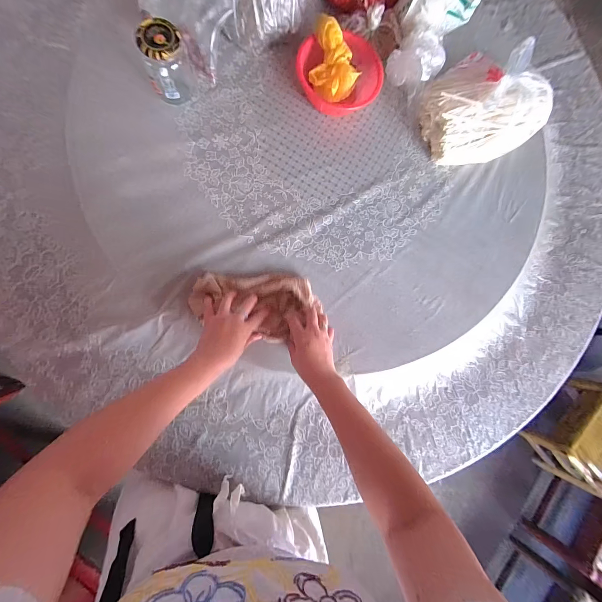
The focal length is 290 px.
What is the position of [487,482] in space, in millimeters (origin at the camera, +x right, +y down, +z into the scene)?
(917, 893, 1516)

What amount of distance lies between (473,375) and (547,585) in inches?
53.39

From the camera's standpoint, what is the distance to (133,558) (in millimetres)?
448

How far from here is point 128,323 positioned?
548 mm

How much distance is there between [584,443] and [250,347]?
4.989 feet

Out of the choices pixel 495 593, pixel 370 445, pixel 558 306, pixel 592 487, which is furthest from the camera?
pixel 592 487

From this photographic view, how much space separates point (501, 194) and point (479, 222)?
0.298ft

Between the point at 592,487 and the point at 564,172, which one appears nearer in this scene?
the point at 564,172

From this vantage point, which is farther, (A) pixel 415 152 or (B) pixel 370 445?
(A) pixel 415 152

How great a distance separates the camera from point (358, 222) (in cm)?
62.3

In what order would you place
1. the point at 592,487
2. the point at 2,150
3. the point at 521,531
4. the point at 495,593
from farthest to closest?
1. the point at 521,531
2. the point at 592,487
3. the point at 2,150
4. the point at 495,593

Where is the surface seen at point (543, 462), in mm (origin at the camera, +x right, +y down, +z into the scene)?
(1119, 742, 1420)

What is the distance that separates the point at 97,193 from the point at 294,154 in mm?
400

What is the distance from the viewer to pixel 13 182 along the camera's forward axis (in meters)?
0.544

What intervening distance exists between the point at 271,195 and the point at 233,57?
0.320m

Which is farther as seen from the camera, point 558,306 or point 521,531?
point 521,531

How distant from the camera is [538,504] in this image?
1.443 meters

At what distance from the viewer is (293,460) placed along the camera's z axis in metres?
0.599

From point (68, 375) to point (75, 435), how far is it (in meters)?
0.300

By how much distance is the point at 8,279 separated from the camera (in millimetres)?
538

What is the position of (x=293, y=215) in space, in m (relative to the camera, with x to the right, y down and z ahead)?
(-0.018, -0.178, 0.600)

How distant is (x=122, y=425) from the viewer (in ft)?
1.177

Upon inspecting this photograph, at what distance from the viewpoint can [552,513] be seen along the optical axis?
1402 mm
